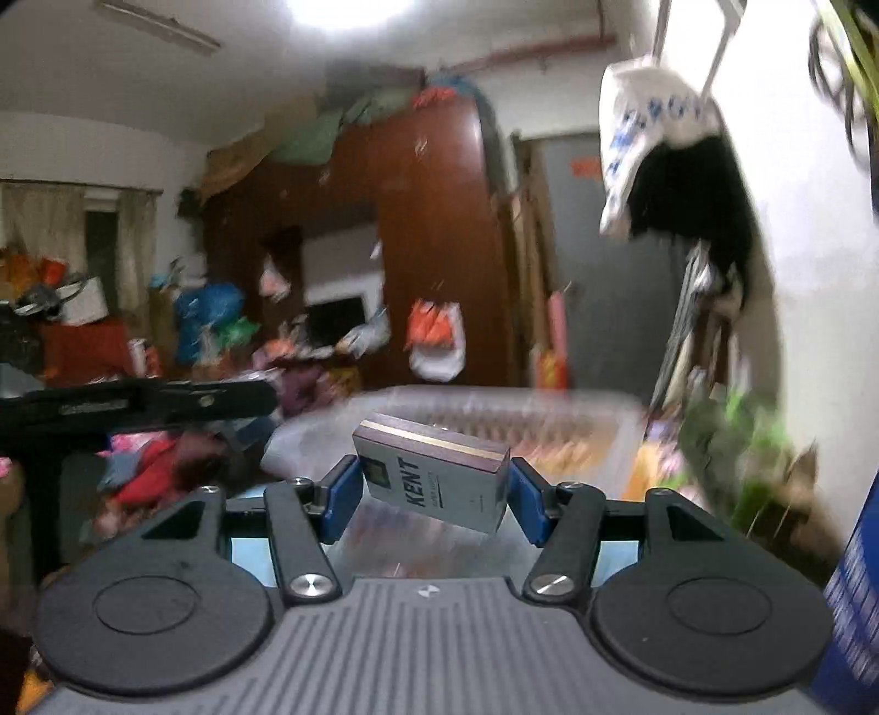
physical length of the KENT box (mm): 51
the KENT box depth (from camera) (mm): 122
